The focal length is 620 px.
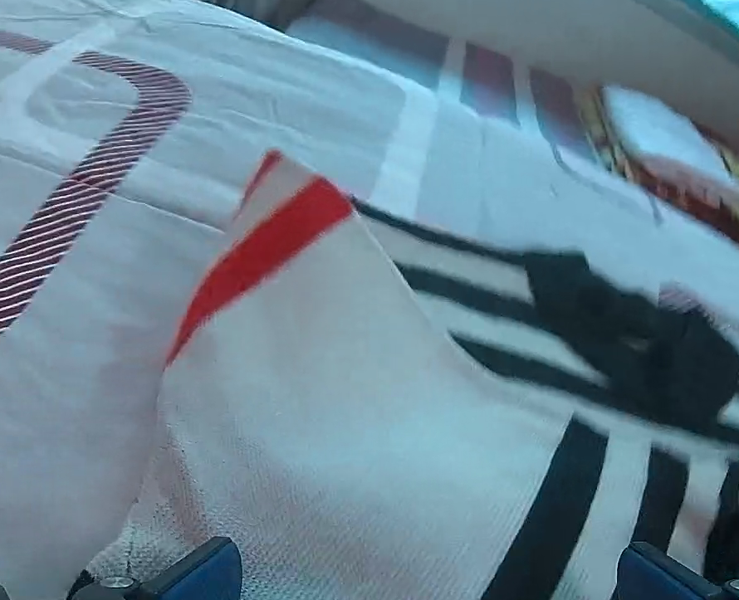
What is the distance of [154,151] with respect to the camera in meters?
0.286

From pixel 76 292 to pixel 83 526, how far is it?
9.2 centimetres

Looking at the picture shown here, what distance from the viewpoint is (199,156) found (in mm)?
294

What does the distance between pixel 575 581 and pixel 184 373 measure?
0.144 meters

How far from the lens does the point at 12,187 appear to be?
0.775ft

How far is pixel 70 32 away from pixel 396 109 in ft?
0.758

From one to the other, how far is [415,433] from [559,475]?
0.059 meters

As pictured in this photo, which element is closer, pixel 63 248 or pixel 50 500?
pixel 50 500

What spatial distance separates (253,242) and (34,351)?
0.087 metres

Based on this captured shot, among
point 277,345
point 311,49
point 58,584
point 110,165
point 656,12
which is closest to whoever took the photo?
point 58,584

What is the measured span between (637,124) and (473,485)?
1.384 meters

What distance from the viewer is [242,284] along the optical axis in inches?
8.40

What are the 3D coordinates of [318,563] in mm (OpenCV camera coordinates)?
(-15, 71, 157)

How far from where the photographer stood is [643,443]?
24.6 cm

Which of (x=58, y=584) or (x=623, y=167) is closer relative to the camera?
(x=58, y=584)

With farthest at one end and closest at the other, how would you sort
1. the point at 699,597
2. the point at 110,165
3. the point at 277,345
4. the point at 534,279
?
the point at 534,279, the point at 110,165, the point at 277,345, the point at 699,597

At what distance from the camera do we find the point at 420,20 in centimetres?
171.4

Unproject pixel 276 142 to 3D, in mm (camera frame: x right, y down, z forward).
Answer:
(-51, -86, 328)

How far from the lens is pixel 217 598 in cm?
11.8

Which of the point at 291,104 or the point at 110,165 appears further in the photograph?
the point at 291,104

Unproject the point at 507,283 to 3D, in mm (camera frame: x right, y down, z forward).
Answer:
(67, -9, 298)

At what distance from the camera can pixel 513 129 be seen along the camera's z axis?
0.473 meters

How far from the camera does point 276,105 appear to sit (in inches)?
14.11
